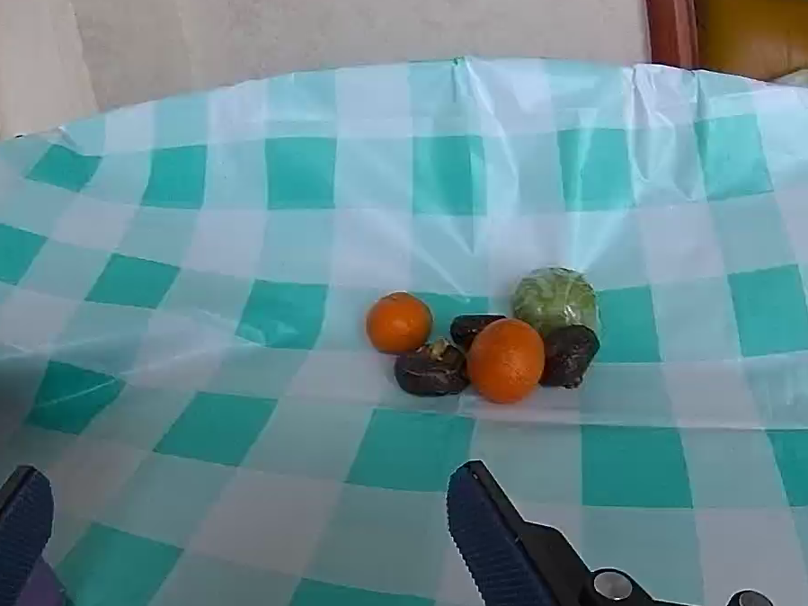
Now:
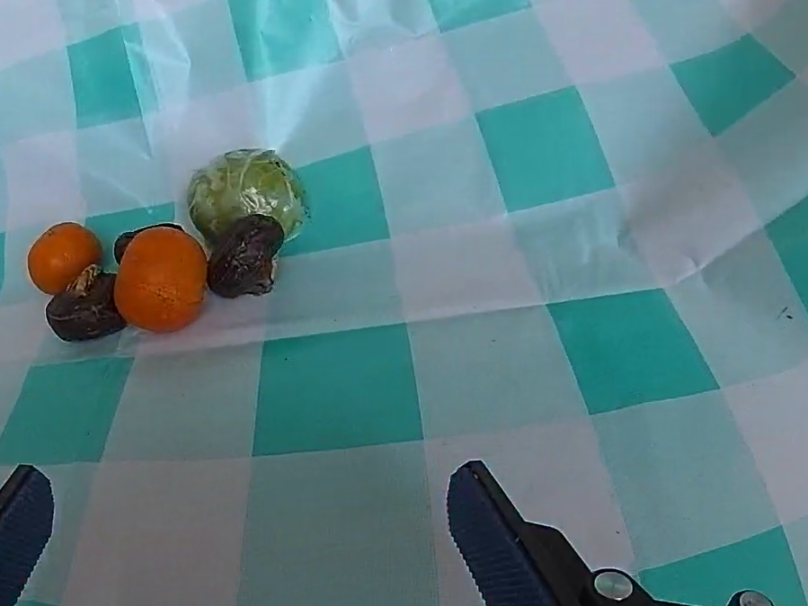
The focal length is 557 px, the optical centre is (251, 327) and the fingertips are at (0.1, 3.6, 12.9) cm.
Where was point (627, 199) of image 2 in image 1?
out of view
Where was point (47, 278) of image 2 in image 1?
[388, 335]
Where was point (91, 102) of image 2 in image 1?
[428, 192]
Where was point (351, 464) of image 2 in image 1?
[649, 519]
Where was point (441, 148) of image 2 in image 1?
[701, 297]
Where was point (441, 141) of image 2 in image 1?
[701, 291]
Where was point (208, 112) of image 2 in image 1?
[528, 228]
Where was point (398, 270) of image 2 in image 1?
[669, 388]
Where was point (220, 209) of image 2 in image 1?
[547, 314]
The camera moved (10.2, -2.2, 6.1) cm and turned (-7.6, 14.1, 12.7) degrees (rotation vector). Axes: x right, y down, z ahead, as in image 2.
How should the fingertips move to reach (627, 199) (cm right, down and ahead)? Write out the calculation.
Match in image 1: out of view, so can't triangulate
Depth ≈ 20.9 cm
Right of the camera ≈ 17.3 cm
Down from the camera ≈ -5.9 cm
From the fingertips = (right, down, depth) - fingertips = (17.3, -5.9, 20.9) - (0.1, 3.6, 12.9) = (17.2, -9.5, 8.0) cm
Between the fingers? no
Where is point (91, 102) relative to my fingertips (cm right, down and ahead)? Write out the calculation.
Match in image 1: (428, 192)
Lens distortion: too large to triangulate
Depth ≈ 30.9 cm
Right of the camera ≈ -9.8 cm
Down from the camera ≈ -13.6 cm
From the fingertips = (right, down, depth) - fingertips = (-9.8, -13.6, 30.9) - (0.1, 3.6, 12.9) = (-9.9, -17.2, 18.0) cm
Between the fingers? no
